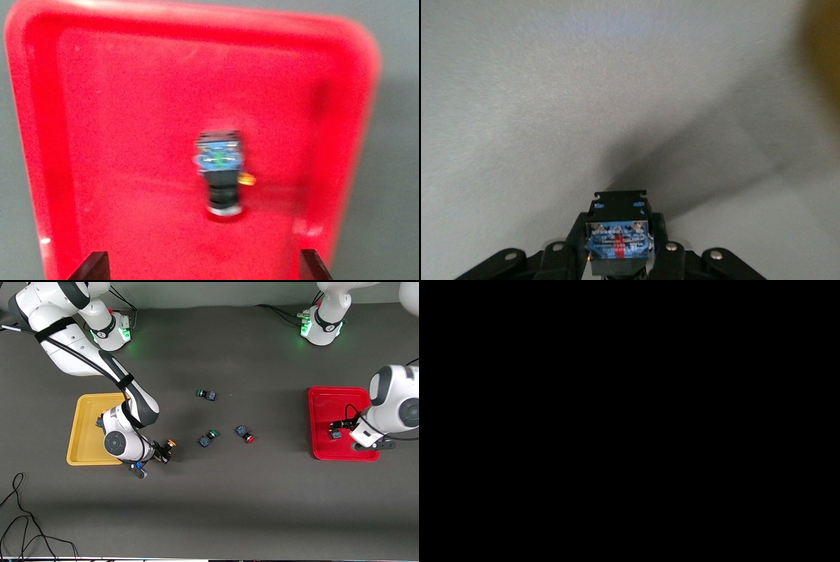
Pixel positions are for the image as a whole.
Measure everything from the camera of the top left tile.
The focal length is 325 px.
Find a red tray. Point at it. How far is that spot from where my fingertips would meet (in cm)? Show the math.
Where the fingertips would meet: pixel (205, 271), depth ~ 16.4 cm
Red tray: pixel (83, 111), depth ~ 27.6 cm
Ahead = object depth - fingertip depth = 27.6 - 16.4 = 11.2 cm
Right of the fingertips ~ -11.2 cm
Down from the fingertips ~ -9.4 cm
Total distance = sqrt(ahead**2 + right**2 + down**2) = sqrt(11.2**2 + (-11.2)**2 + (-9.4)**2) = 18.4 cm
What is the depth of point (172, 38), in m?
0.25
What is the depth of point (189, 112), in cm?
27.1
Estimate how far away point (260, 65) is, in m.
0.25
